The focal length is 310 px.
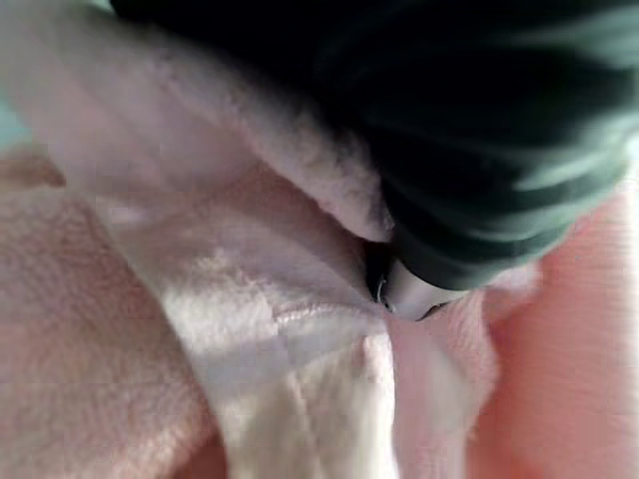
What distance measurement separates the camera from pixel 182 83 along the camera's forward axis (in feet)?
0.288

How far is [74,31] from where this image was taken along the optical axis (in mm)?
93

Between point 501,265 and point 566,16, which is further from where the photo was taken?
point 501,265

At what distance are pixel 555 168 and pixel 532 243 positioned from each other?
23 mm

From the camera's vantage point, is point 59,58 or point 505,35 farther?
point 59,58

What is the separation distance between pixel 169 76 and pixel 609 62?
9.9 centimetres

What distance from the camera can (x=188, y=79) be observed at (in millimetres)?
86

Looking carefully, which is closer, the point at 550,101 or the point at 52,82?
the point at 550,101

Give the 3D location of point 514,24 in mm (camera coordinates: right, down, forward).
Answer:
(23, -28, 38)

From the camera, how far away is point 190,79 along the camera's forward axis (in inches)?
3.35

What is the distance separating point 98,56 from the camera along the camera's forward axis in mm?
94

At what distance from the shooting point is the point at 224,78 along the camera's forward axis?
82 millimetres

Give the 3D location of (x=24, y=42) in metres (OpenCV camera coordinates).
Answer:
(-0.088, -0.063, 0.090)

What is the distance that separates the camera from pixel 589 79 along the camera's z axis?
4.0 centimetres

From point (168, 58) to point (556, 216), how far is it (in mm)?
103

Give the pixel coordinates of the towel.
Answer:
[251, 298]

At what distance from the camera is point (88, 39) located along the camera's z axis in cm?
9.2
